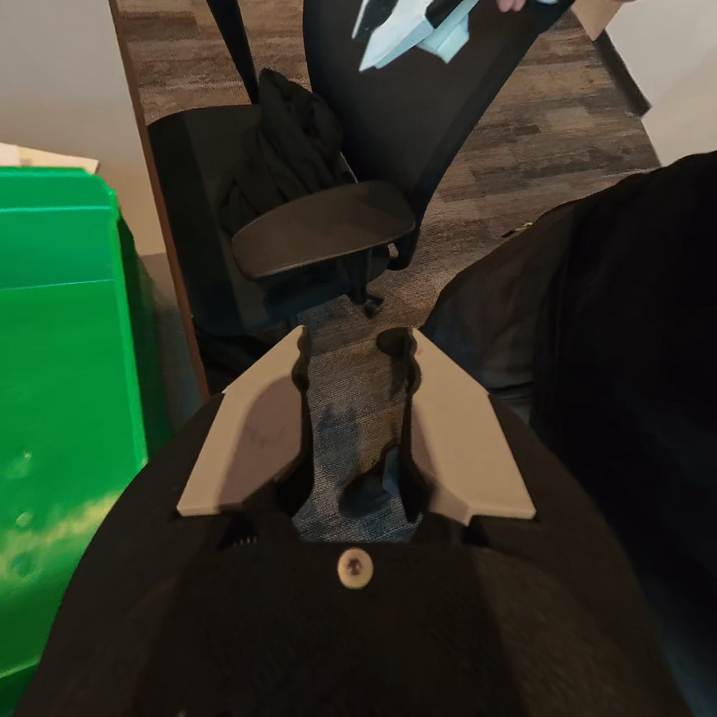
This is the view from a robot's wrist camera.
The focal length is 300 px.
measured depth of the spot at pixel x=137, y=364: 16.5 cm
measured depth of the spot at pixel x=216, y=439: 7.7 cm
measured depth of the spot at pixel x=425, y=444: 7.6 cm
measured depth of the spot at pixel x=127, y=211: 27.9 cm
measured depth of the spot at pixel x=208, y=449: 7.5 cm
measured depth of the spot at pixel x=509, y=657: 4.1 cm
